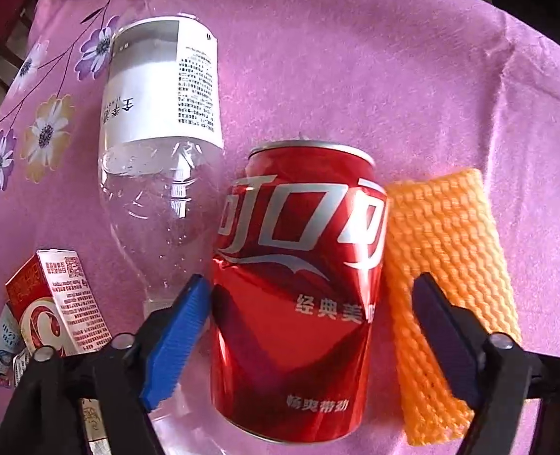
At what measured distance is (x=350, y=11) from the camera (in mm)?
152

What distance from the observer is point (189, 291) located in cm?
10.2

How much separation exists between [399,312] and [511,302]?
2.29 inches

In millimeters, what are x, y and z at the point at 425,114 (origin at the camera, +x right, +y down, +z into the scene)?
(82, -63, 150)

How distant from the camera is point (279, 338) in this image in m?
0.097

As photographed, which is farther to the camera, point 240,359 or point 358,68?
point 358,68

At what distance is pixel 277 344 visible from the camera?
0.317 feet

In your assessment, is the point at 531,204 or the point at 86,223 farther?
the point at 86,223

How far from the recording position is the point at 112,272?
164 mm

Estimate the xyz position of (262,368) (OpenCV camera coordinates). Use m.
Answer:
(-0.007, 0.049, 0.097)

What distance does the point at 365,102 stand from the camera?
0.508ft

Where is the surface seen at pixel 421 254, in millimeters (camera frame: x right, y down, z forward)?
(61, 13, 123)

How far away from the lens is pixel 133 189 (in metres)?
0.118

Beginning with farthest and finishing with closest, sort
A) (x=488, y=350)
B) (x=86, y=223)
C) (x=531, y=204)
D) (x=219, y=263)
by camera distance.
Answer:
(x=86, y=223) → (x=531, y=204) → (x=219, y=263) → (x=488, y=350)

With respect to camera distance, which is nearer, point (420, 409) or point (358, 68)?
point (420, 409)

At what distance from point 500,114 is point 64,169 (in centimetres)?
29.4

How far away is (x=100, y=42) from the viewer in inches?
7.31

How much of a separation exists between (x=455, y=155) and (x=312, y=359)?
13.2 cm

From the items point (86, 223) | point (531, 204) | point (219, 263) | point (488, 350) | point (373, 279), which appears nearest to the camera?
point (488, 350)

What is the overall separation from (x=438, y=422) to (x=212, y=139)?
174 millimetres

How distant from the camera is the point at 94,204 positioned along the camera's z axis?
6.69 inches

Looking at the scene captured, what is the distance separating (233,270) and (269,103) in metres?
0.101

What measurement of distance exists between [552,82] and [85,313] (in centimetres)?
33.1
